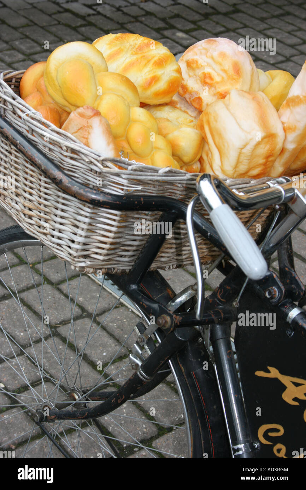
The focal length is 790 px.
Operator: Compute the depth of the handlebar grip in camera coordinates. [m]
Robot: 1.05 m
Operator: Depth to the white bread roll at (241, 135), please. [m]
Robot: 1.36 m
Operator: Find out if the spot at pixel (260, 132) is farther than 1.8 m from the camera
(Y/N)
Robot: N
Operator: Give the depth of the spot at pixel (298, 105) relative to the camera. [m]
Robot: 1.39 m
Operator: For this image, determine the depth of the spot at pixel (28, 89). [m]
Robot: 1.49 m
